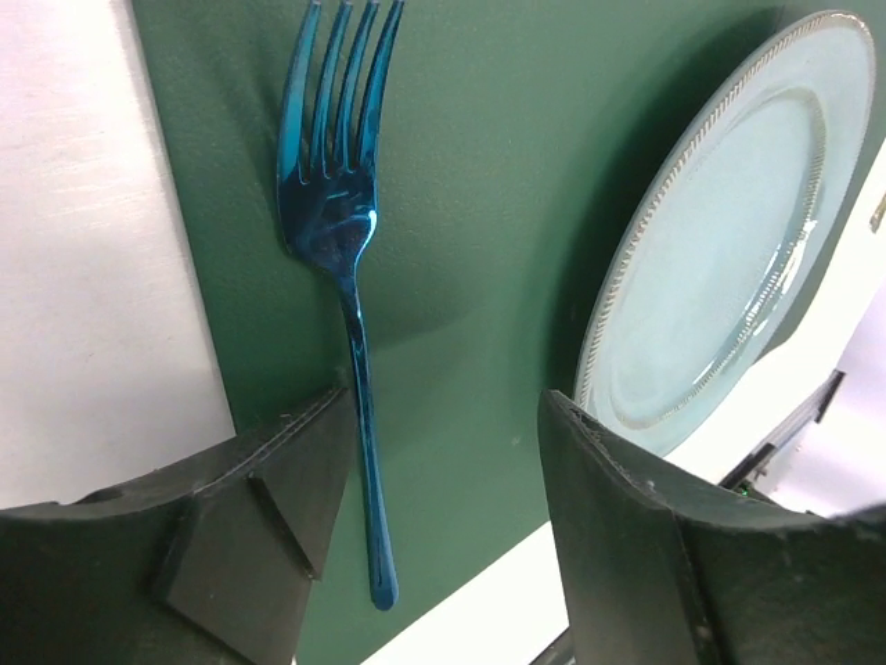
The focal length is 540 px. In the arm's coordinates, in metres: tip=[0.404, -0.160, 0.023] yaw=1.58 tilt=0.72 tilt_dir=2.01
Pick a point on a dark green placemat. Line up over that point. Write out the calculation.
Dark green placemat: at (533, 118)
Where the gripper would land: (397, 366)
Error right in the image ≈ 0.049 m
Error up in the image ≈ 0.064 m
Image right, in the arm's axes = (cos(yaw), sin(yaw)) = (cos(1.58), sin(1.58)) = (-0.009, 1.000)
Image up, in the arm's axes = (-sin(yaw), cos(yaw)) = (-1.000, -0.009)
Move = error right × image right + error up × image up = 0.049 × (-0.009, 1.000) + 0.064 × (-1.000, -0.009) = (-0.064, 0.048) m
Goal = tip + move = (0.404, -0.160) + (-0.064, 0.048) = (0.340, -0.112) m
Distance to move = √((-0.064)² + 0.048²) = 0.080 m
Already lined up (within 0.02 m)? 0.080 ≥ 0.02, so no
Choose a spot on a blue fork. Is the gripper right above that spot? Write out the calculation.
Blue fork: at (327, 194)
Where the gripper would land: (397, 366)
Error right in the image ≈ -0.016 m
Error up in the image ≈ 0.058 m
Image right, in the arm's axes = (cos(yaw), sin(yaw)) = (cos(1.58), sin(1.58)) = (-0.009, 1.000)
Image up, in the arm's axes = (-sin(yaw), cos(yaw)) = (-1.000, -0.009)
Move = error right × image right + error up × image up = -0.016 × (-0.009, 1.000) + 0.058 × (-1.000, -0.009) = (-0.058, -0.017) m
Goal = tip + move = (0.404, -0.160) + (-0.058, -0.017) = (0.346, -0.177) m
Distance to move = √((-0.058)² + (-0.017)²) = 0.060 m
Lined up (within 0.02 m)? 0.060 ≥ 0.02, so no
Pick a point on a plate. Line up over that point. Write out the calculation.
Plate: at (721, 245)
Where the gripper would land: (397, 366)
Error right in the image ≈ 0.180 m
Error up in the image ≈ -0.012 m, ignoring height (the point only appears above the landing spot because of the viewpoint)
Image right, in the arm's axes = (cos(yaw), sin(yaw)) = (cos(1.58), sin(1.58)) = (-0.009, 1.000)
Image up, in the arm's axes = (-sin(yaw), cos(yaw)) = (-1.000, -0.009)
Move = error right × image right + error up × image up = 0.180 × (-0.009, 1.000) + (-0.012) × (-1.000, -0.009) = (0.010, 0.180) m
Goal = tip + move = (0.404, -0.160) + (0.010, 0.180) = (0.414, 0.020) m
Distance to move = √(0.010² + 0.180²) = 0.180 m
Already lined up (within 0.02 m)? 0.180 ≥ 0.02, so no
